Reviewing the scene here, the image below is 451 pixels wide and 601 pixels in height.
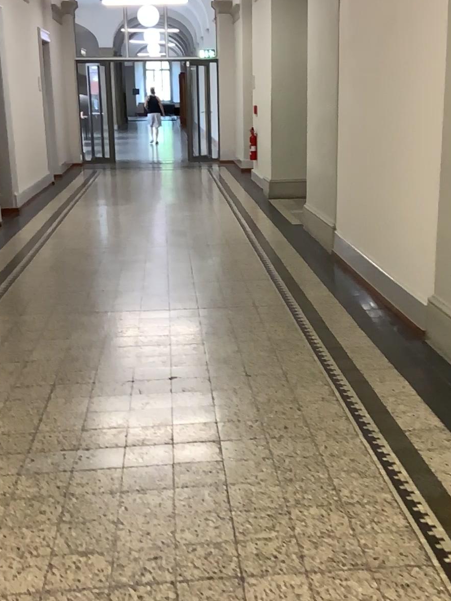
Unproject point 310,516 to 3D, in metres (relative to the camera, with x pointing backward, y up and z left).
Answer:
(-2.85, -0.76, -0.30)

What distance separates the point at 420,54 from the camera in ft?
15.3

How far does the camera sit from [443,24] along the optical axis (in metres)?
4.36

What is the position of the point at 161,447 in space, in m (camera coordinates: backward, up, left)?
(-3.42, -0.62, 0.27)

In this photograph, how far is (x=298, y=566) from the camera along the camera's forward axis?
2557mm

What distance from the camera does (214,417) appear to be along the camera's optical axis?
3.73 m

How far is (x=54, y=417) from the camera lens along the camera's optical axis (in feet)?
12.3

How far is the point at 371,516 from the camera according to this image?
2.84 m

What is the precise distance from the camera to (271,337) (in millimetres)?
4887

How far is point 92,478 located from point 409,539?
122 centimetres

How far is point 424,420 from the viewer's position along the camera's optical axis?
363 cm

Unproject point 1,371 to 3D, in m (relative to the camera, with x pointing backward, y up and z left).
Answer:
(-4.40, -0.38, 1.20)

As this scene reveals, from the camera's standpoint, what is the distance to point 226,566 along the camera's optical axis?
256cm
